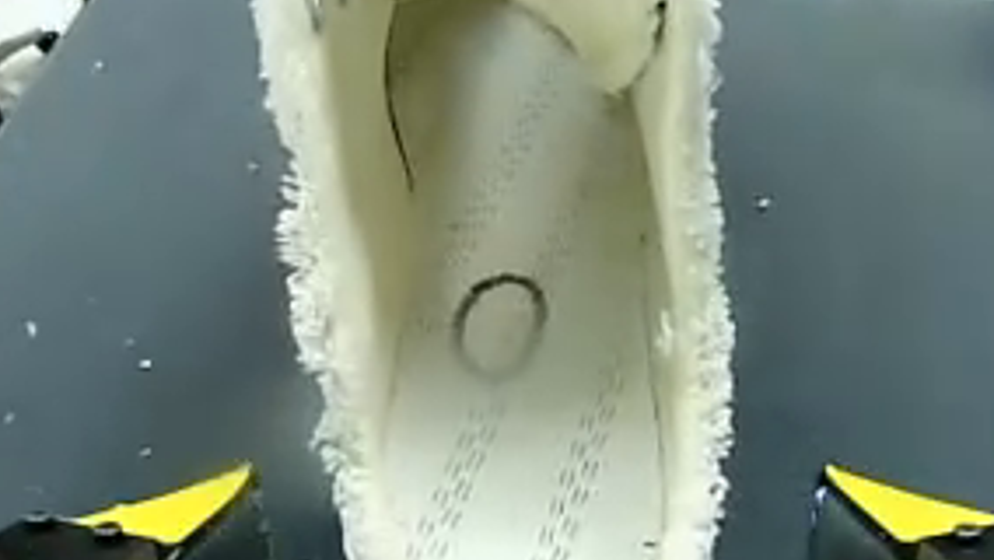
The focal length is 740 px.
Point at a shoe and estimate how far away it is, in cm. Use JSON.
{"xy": [512, 239], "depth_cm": 19.9}
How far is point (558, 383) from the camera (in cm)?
17.1
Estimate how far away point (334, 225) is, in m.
0.125
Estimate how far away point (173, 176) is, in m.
0.217
